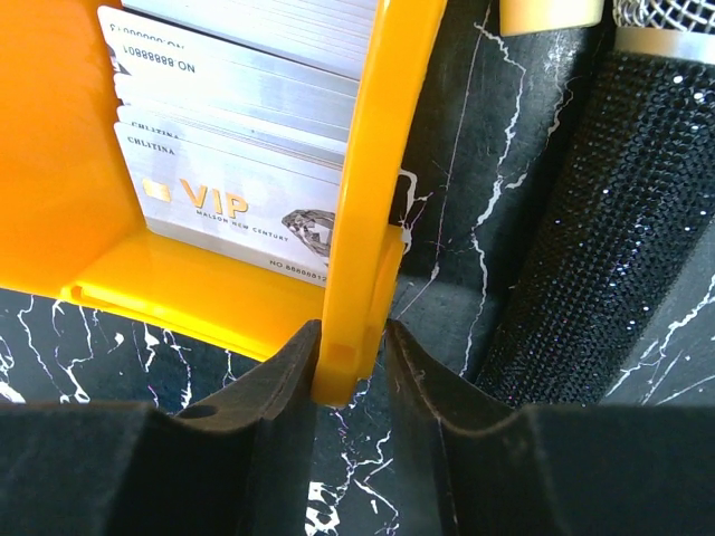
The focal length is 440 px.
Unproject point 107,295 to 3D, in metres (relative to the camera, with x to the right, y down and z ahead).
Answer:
(-0.092, 0.008, 0.159)

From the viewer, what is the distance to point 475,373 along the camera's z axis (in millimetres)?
188

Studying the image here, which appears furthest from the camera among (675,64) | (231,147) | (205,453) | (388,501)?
(388,501)

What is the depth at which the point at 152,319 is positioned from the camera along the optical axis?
0.159m

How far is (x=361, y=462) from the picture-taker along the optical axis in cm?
23.1

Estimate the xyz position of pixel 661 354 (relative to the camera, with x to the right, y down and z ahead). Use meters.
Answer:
(0.114, 0.031, 0.163)

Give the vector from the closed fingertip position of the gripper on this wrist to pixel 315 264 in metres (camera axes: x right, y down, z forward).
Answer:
(-0.015, -0.023, 0.021)

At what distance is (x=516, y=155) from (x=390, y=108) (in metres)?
0.085

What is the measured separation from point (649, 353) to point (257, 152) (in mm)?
161

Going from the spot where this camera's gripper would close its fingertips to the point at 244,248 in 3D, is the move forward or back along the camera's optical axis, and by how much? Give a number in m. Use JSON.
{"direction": "forward", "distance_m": 0.026}

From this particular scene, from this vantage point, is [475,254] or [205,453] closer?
[205,453]

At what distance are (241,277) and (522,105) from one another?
119mm

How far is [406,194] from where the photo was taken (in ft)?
0.526

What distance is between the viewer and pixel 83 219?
157mm

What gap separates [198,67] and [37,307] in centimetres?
18.8

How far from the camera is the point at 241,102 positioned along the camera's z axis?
136mm

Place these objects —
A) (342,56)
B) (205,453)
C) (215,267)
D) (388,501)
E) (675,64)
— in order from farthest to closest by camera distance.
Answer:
(388,501)
(215,267)
(342,56)
(675,64)
(205,453)

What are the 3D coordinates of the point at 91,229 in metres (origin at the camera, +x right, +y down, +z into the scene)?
(-0.099, -0.016, 0.161)

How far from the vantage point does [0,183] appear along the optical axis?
12.9 cm

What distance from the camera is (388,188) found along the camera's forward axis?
82 millimetres

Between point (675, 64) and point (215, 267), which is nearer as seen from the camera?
point (675, 64)

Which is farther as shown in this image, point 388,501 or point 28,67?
point 388,501

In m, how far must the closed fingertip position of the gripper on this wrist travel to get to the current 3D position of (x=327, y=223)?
0.038

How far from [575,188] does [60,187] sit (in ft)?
0.533

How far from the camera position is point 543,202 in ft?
0.490

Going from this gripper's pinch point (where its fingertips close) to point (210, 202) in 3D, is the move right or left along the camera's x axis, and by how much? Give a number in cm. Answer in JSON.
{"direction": "left", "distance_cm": 5.4}

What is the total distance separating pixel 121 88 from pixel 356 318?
0.116 m
